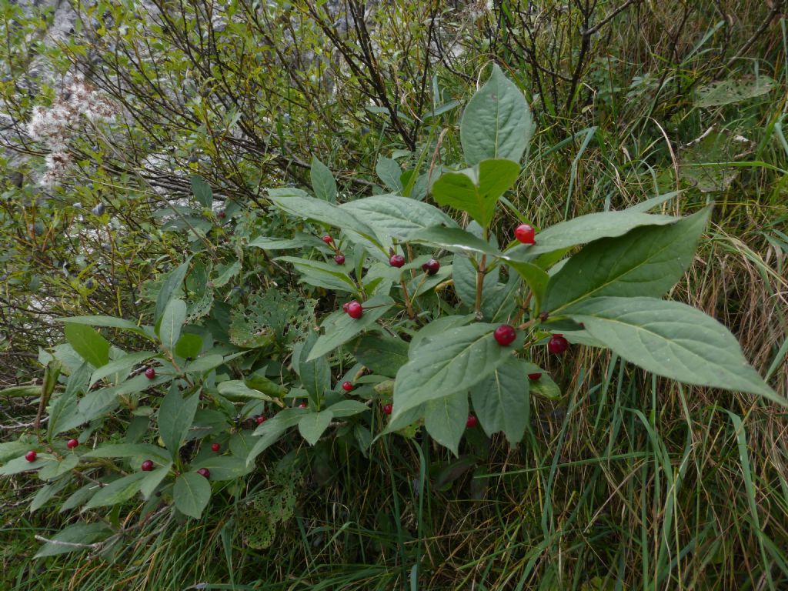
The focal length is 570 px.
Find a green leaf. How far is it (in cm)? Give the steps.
Pixel: (671, 342)
Endpoints: (577, 303), (786, 401)
Size in pixels = √((786 − 577)² + (401 − 303)²) = 231 px
True size ≈ 10.8 cm
Depth = focal length × true size ÷ size in pixels = 570 × 10.8 ÷ 231 = 26.6 cm
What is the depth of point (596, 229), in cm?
29.5
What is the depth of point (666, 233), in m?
0.297
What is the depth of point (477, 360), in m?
0.303
